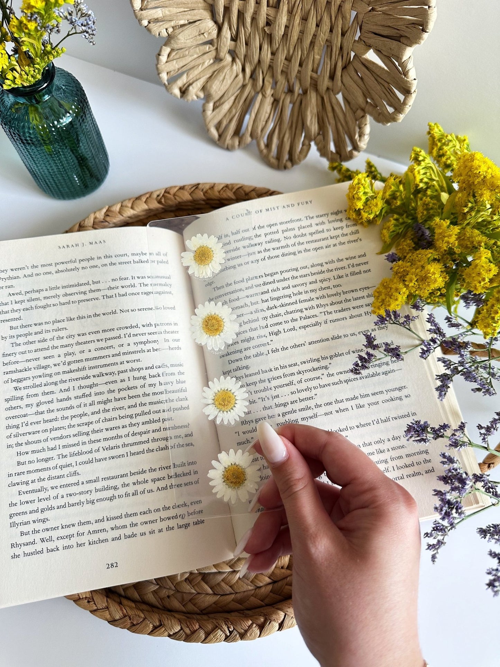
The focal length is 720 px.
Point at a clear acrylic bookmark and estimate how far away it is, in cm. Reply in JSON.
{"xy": [212, 375], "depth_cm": 38.1}
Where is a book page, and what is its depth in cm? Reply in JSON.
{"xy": [320, 330], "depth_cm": 38.5}
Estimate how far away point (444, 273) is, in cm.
35.5
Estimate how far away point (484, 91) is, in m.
0.394
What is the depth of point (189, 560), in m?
0.357
